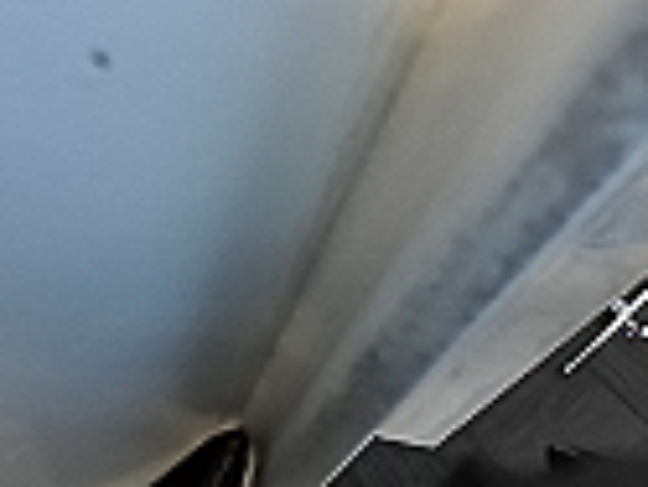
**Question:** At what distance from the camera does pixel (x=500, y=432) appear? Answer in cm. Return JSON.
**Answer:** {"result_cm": 127.6}

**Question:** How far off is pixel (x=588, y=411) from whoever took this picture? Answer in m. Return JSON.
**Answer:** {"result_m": 1.430}

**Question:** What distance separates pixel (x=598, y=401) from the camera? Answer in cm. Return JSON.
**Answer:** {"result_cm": 147.2}

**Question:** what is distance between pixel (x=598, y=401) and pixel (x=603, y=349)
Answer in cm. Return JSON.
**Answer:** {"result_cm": 25.3}

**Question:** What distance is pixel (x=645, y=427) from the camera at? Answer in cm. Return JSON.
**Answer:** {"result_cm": 145.6}

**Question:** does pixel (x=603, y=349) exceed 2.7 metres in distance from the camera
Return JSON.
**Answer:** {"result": false}

